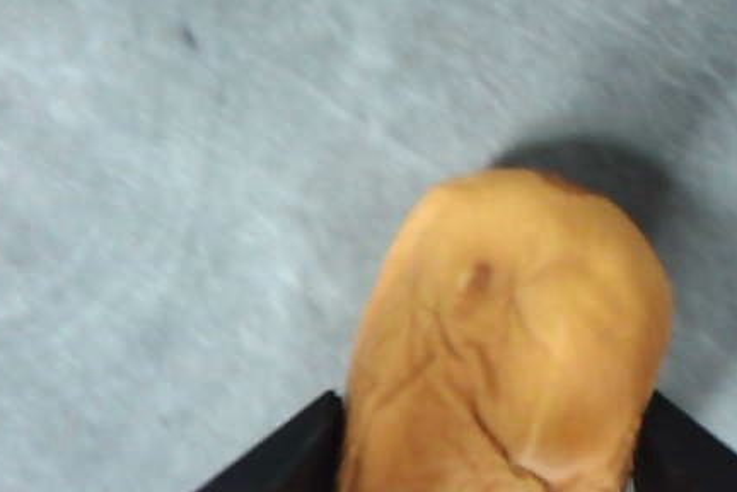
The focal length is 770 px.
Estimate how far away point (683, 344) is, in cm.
14.4
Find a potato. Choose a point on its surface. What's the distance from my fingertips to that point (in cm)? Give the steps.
Where the fingertips would meet: pixel (487, 414), depth ≈ 12.3 cm
Potato: pixel (495, 386), depth ≈ 10.1 cm
Forward = object depth − fingertip depth = 10.1 − 12.3 = -2.2 cm
Right of the fingertips ≈ 0.1 cm
Down from the fingertips ≈ -0.9 cm
Straight-line distance = √(forward² + right² + down²) = √((-2.2)² + 0.1² + (-0.9)²) = 2.4 cm
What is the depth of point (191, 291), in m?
0.163
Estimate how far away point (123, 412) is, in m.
0.171
